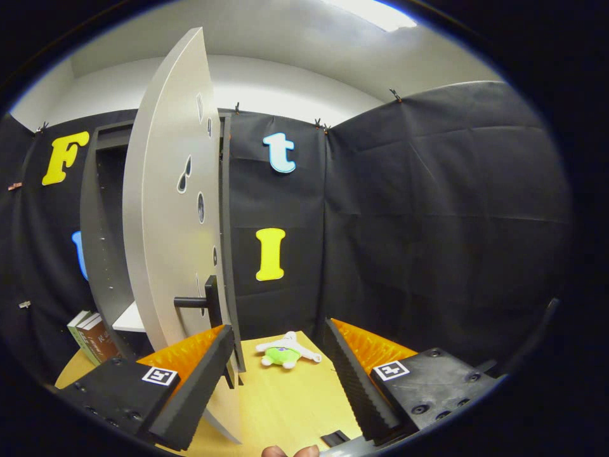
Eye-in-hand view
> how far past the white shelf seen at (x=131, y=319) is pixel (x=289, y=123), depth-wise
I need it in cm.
66.2
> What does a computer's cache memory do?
It keeps frequently used data close to the processor so it can be accessed faster.
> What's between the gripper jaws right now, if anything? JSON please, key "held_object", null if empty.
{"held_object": null}
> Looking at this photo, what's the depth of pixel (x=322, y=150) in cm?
115.0
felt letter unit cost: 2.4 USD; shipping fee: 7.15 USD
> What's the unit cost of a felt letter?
A felt letter costs 2.4 USD per unit.
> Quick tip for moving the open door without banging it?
Grip the handle, swing slowly.
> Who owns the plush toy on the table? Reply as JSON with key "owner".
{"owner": "can't tell from the photo"}
